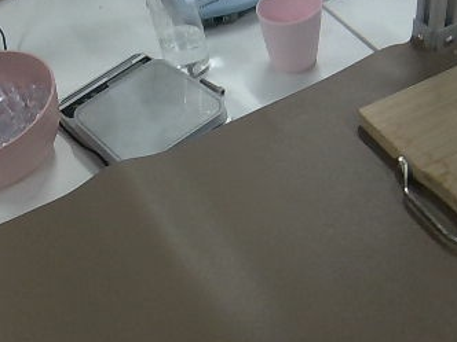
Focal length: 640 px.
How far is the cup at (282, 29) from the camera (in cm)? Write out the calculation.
Real size ≈ 6.4 cm
Opposite edges: (262, 29), (320, 29)
Size in the image = 320 − 262 = 58 px
Distance from the camera = focal length × real size / size in the image = 640 × 6.4 / 58 = 70.6 cm
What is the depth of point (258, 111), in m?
0.60
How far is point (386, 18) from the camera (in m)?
0.80
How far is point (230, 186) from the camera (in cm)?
55.1
